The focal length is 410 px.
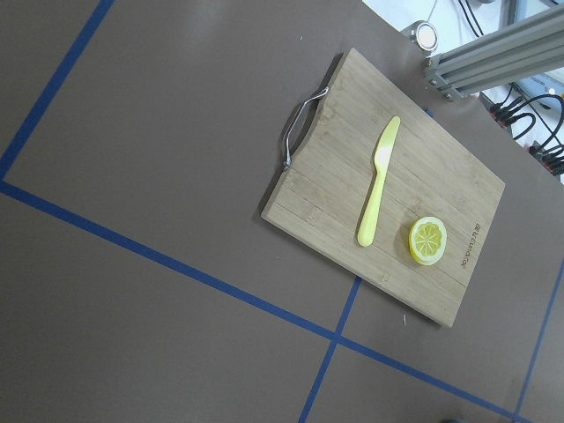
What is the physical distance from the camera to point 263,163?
470 millimetres

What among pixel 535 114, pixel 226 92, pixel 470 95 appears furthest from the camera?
pixel 535 114

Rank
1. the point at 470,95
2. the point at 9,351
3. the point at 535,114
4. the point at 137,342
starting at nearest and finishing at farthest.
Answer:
the point at 9,351
the point at 137,342
the point at 470,95
the point at 535,114

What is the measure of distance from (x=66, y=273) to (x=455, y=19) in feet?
2.489

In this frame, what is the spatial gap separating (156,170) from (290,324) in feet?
0.765

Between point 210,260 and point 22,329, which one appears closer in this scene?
point 22,329

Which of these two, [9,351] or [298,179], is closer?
[9,351]

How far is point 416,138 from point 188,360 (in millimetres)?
398

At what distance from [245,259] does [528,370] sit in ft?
1.794

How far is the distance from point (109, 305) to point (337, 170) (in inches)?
11.47

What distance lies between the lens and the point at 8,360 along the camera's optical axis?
1.189 feet

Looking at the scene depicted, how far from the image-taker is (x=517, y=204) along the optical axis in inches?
26.26

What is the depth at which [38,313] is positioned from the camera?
14.66 inches

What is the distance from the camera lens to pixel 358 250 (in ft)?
1.674

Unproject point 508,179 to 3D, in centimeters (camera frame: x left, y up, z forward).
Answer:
(-36.2, 5.5, 65.7)

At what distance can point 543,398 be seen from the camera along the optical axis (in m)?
0.701

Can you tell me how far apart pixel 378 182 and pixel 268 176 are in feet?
0.473

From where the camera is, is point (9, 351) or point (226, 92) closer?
point (9, 351)

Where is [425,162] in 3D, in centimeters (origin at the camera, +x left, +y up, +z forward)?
(-19.5, 7.0, 55.9)

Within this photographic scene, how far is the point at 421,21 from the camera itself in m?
0.654

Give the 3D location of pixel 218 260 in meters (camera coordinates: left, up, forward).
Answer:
(0.070, -0.051, 0.447)

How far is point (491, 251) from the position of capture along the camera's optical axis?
640 mm

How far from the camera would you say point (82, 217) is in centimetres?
38.8
